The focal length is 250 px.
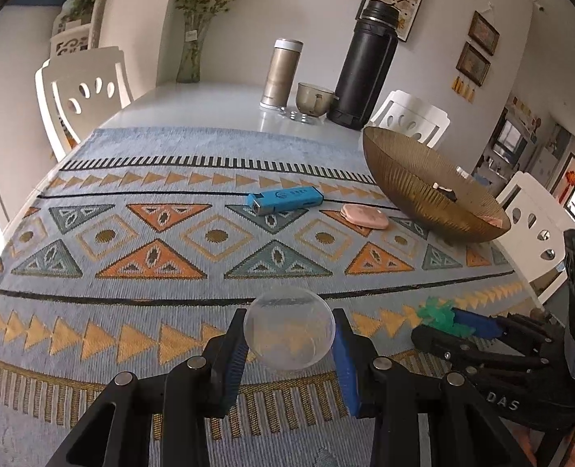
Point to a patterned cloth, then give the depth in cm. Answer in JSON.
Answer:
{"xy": [168, 265], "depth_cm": 16.7}

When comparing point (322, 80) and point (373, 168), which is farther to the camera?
point (322, 80)

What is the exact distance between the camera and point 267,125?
46.1cm

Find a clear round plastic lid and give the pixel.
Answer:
[290, 329]

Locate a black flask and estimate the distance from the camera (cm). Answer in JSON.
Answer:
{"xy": [366, 60], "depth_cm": 49.4}

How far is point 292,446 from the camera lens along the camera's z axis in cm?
9.6

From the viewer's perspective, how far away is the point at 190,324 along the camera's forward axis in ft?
0.453

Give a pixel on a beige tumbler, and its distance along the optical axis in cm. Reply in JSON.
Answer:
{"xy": [280, 76], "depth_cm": 53.6}

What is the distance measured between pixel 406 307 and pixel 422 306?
21 mm

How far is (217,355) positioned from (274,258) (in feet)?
0.399

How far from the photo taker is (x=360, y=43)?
48.0cm

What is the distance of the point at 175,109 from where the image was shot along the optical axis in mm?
453

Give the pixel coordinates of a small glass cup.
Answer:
(314, 96)

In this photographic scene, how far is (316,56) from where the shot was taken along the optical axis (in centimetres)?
82.3

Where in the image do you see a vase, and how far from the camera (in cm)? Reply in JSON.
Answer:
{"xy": [190, 48], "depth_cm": 66.8}

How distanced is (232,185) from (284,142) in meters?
0.175

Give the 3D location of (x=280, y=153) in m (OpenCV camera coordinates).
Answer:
(-0.011, -0.118, 0.357)

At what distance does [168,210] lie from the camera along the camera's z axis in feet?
0.690

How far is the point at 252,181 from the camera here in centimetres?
28.1

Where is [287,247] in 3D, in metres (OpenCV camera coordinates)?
(0.000, 0.012, 0.211)

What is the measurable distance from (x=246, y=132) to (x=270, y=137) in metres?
0.041

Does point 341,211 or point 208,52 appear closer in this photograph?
point 341,211
